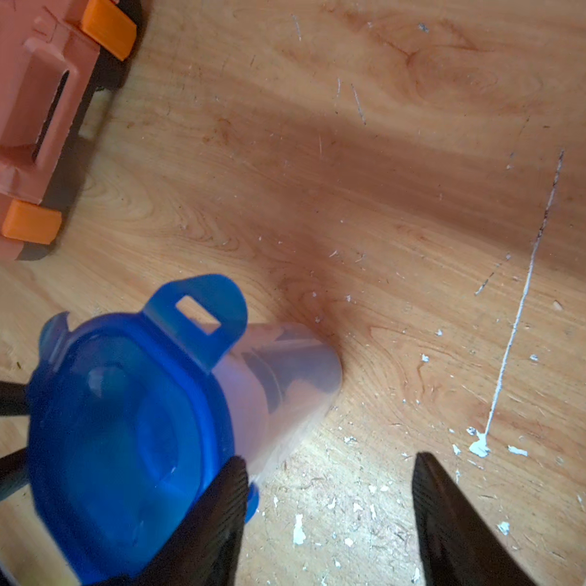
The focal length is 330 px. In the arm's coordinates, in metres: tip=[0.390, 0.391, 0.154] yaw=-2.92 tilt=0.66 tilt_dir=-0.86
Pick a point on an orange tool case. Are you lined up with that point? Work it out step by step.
Orange tool case: pixel (1, 128)
Spot straight below the gripper: (401, 389)
Error right in the image ≈ -0.345 m
Error up in the image ≈ 0.202 m
Image right, in the arm's axes = (cos(yaw), sin(yaw)) = (cos(-2.92), sin(-2.92)) = (-0.976, -0.220)
Image up, in the arm's axes = (-sin(yaw), cos(yaw)) = (0.220, -0.976)
Move = error right · image right + error up · image up = -0.345 · (-0.976, -0.220) + 0.202 · (0.220, -0.976) = (0.381, -0.121) m
New position = tip + move = (0.390, 0.391) + (0.381, -0.121) = (0.771, 0.270) m
Length of the move = √(0.381² + (-0.121)²) = 0.400 m
Lined up (within 0.02 m)? 0.400 ≥ 0.02, so no
